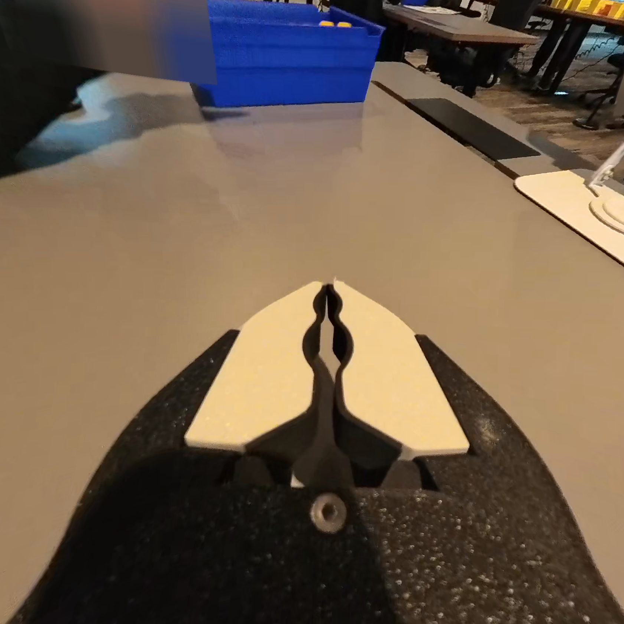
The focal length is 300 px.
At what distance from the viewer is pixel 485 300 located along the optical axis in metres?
0.241

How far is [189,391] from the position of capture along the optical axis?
7.5 cm

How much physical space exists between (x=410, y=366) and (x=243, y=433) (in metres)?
0.045

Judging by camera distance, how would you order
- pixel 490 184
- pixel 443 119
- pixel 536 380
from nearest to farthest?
pixel 536 380, pixel 490 184, pixel 443 119

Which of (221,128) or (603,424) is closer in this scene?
(603,424)

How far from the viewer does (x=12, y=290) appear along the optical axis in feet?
0.730

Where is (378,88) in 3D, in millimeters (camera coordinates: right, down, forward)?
(138, -457, 590)

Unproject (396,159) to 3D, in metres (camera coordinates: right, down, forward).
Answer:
(0.115, -0.206, 0.393)

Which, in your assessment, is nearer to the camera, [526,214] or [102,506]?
[102,506]

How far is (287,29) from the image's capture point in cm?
40.7

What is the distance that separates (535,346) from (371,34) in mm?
542

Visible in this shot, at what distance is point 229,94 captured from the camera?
0.456 m

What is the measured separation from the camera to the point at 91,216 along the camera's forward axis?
0.917 ft

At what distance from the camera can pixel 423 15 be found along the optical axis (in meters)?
2.135

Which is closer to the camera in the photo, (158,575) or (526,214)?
(158,575)

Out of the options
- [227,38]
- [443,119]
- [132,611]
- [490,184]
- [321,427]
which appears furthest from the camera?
[443,119]

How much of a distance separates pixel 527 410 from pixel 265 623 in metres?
0.204

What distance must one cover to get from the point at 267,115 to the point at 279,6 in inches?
10.70

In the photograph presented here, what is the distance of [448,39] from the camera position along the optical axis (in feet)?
5.858

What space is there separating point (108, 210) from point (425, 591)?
34.7 cm

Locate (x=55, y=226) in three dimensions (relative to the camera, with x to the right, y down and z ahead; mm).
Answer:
(-219, -74, 267)

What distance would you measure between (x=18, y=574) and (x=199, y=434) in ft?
0.463

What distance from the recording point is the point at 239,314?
0.721ft
